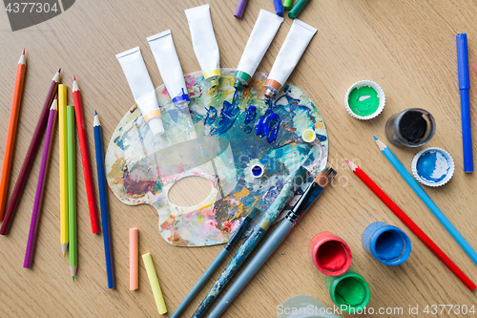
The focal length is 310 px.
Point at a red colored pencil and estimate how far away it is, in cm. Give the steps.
Pixel: (84, 154)
Edge pixels: (72, 75), (95, 232)
Span in the image = sqrt((95 - 72)^2 + (232 - 75)^2) = 159 px
Actual span ≈ 16.0 cm
Distance from the camera = focal length * actual span / span in the image = 310 * 16.0 / 159 = 31.2 cm
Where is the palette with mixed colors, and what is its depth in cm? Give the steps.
Pixel: (215, 155)
Edge pixels: (112, 187), (321, 120)
Span in the image = sqrt((321 - 112)^2 + (187 - 120)^2) = 219 px
Actual span ≈ 22.1 cm
Distance from the camera = focal length * actual span / span in the image = 310 * 22.1 / 219 = 31.3 cm
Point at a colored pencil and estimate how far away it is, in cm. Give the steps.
Pixel: (72, 190)
Edge pixels: (70, 106), (73, 280)
Span in the image = sqrt((73 - 70)^2 + (280 - 106)^2) = 174 px
Actual span ≈ 17.5 cm
Distance from the camera = focal length * actual span / span in the image = 310 * 17.5 / 174 = 31.2 cm
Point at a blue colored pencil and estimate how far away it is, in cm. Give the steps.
Pixel: (104, 201)
Edge pixels: (94, 111), (112, 286)
Span in the image = sqrt((112 - 94)^2 + (286 - 111)^2) = 176 px
Actual span ≈ 17.5 cm
Distance from the camera = focal length * actual span / span in the image = 310 * 17.5 / 176 = 30.8 cm
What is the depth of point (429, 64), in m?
0.311
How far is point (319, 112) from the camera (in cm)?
31.1
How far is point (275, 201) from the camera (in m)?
0.300
